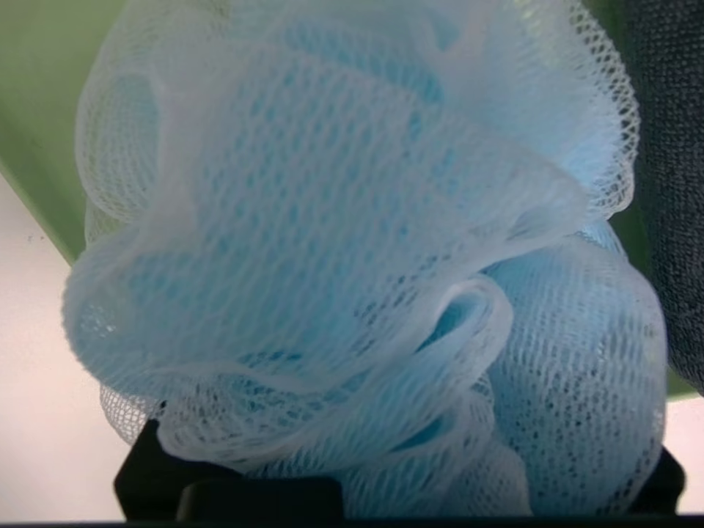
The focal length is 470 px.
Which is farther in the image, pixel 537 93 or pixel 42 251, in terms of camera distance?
pixel 42 251

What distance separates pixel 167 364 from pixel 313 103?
4.6cm

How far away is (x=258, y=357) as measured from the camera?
0.234ft

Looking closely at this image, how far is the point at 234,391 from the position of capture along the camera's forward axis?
0.073 metres

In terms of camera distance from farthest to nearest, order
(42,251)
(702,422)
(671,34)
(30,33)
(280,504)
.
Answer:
(702,422) → (42,251) → (30,33) → (671,34) → (280,504)

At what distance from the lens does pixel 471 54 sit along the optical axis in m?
0.076

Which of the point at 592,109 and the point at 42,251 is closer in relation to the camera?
the point at 592,109

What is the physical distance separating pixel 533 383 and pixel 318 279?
0.041m

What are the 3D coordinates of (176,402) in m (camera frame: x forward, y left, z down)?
(0.075, 0.029, 0.023)

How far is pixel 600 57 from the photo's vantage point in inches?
3.21

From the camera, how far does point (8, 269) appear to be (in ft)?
0.511

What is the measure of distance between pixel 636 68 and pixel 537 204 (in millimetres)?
52

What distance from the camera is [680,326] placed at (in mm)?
124

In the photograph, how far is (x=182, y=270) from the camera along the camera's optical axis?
71mm

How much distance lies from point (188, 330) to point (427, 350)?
37 mm

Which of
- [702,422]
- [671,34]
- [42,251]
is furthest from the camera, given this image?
[702,422]

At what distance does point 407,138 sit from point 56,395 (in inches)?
7.47

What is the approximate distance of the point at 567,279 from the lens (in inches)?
3.25

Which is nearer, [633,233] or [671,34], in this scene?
[671,34]

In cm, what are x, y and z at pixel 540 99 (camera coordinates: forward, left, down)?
(7.9, -3.1, -2.7)

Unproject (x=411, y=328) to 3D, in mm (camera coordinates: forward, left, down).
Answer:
(72, -9, 10)

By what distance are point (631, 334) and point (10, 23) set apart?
0.156m

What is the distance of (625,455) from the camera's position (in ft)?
0.255
